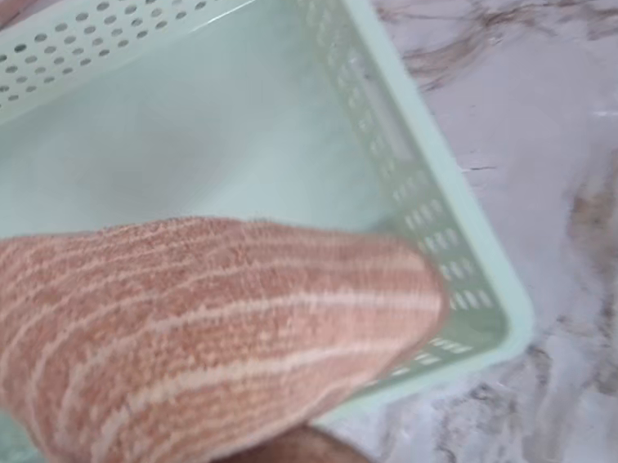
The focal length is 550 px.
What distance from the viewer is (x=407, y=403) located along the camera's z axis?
35.9 cm

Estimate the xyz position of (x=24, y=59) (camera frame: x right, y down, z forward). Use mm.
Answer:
(-181, -103, 313)

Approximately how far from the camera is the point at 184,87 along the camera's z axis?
1.201ft

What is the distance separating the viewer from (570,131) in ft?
1.244

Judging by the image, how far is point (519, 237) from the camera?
372mm

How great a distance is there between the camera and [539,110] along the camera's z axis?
380mm

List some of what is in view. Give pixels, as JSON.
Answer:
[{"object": "striped dishcloth", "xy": [172, 332]}]

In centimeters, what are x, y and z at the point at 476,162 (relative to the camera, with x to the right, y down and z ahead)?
(9.4, -4.1, 37.4)

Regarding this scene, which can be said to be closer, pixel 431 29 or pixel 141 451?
pixel 141 451

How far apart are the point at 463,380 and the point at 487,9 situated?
0.211m

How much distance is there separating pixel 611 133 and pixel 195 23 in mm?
253

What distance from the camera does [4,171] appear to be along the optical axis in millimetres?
352

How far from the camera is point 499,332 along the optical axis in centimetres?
29.0

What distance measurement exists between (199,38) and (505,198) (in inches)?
8.27

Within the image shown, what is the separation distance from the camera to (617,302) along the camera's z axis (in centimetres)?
37.2

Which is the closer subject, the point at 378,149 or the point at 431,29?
the point at 378,149

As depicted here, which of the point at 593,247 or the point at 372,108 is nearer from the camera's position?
the point at 372,108

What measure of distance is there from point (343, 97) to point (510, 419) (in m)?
0.190
